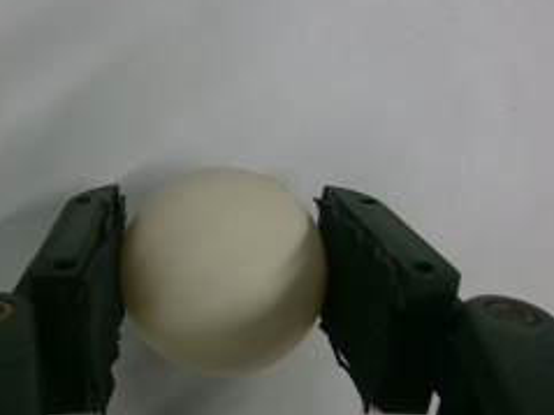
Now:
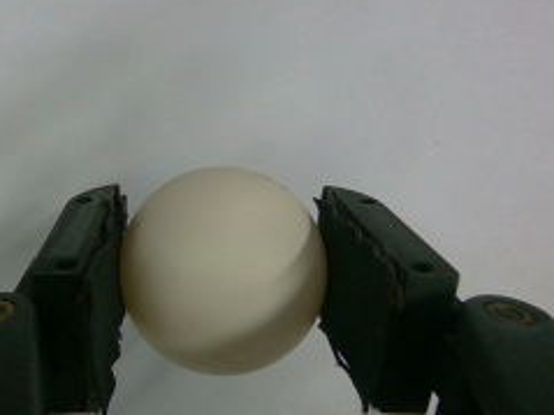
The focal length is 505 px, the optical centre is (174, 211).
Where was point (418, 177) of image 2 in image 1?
[487, 154]
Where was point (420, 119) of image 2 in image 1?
[492, 77]
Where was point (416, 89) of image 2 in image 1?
[487, 36]
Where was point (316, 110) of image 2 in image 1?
[357, 64]
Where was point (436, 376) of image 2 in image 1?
on the gripper
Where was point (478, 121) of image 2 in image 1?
out of view
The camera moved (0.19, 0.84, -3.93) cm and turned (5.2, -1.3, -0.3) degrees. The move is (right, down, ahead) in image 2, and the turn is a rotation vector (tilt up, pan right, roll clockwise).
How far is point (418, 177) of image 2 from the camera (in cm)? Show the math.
In image 1: (487, 154)
Lens distortion: small
Corrected for the turn = (487, 154) rotated by (-5.2, 1.3, 0.3) degrees = (501, 201)
Parallax in x = 501 − 418 = 83 px
Pixels from centre = 501 − 174 = 327 px
Depth = (focal length × move right − pixels from centre × move ahead) / parallax = (505 × 0.19 − 327 × (-3.93)) / 83 = (95.95 − (-1285.11)) / 83 = 1381.06 / 83 = 16.6 cm
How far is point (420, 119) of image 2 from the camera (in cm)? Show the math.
In image 1: (492, 77)
Lens distortion: small
Corrected for the turn = (492, 77) rotated by (-5.2, 1.3, 0.3) degrees = (502, 125)
Parallax in x = 502 − 420 = 82 px
Pixels from centre = 502 − 174 = 328 px
Depth = (focal length × move right − pixels from centre × move ahead) / parallax = (505 × 0.19 − 328 × (-3.93)) / 82 = (95.95 − (-1289.04)) / 82 = 1384.99 / 82 = 16.9 cm
